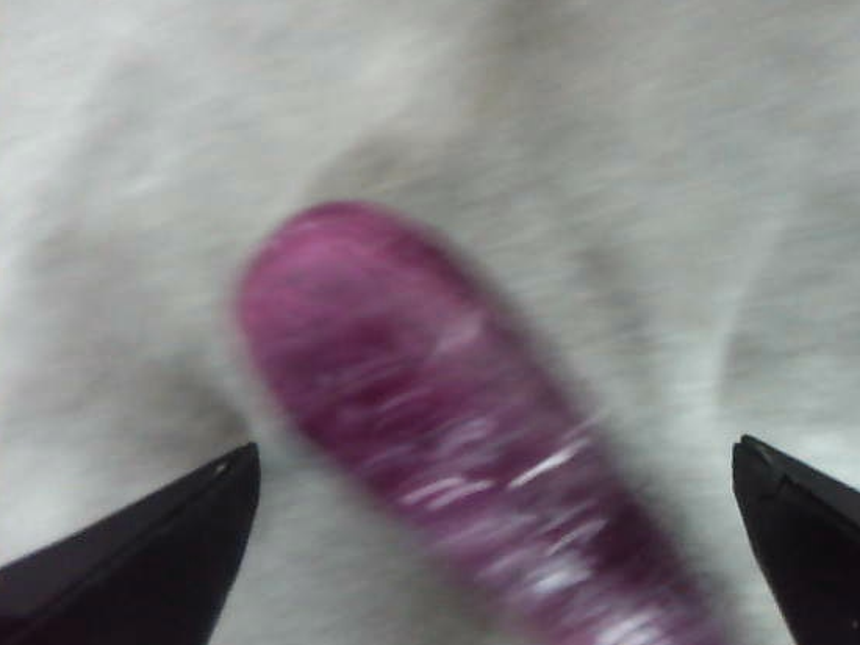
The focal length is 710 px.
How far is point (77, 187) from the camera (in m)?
0.129
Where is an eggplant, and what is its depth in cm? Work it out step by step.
Location: (471, 459)
Edges: (428, 548), (567, 397)
Size in pixels = sqrt((567 - 428)**2 + (548 - 397)**2) = 205 px
Physical size ~ 3.3 cm
Distance = focal length * physical size / size in pixels = 710 * 3.3 / 205 = 11.4 cm
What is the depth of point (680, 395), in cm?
15.6
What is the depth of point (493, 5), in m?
0.140
